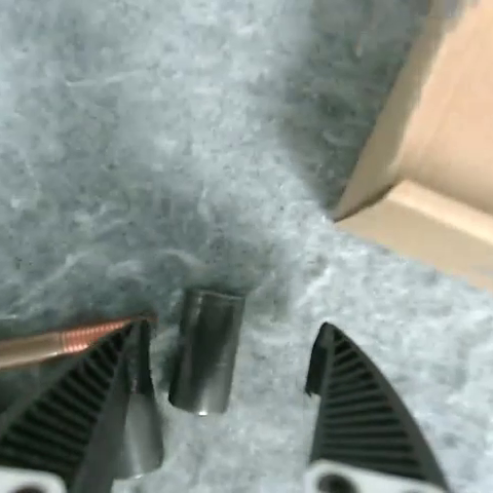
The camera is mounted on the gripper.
<question>More than 0.03 m wide: is that true of the sleeve? (Y/N)</question>
<answer>N</answer>
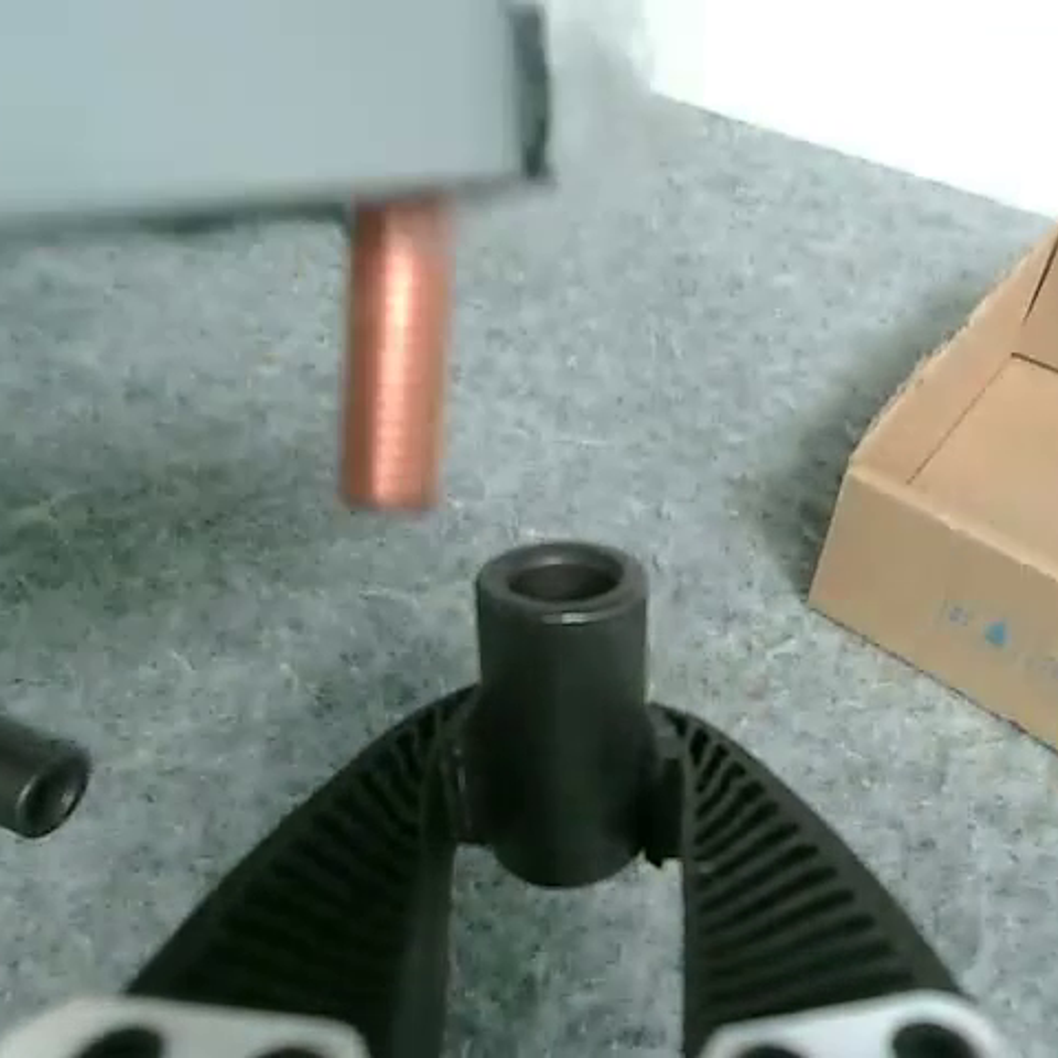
<question>More than 0.03 m wide: is that true of the black sleeve? (Y/N)</question>
<answer>N</answer>
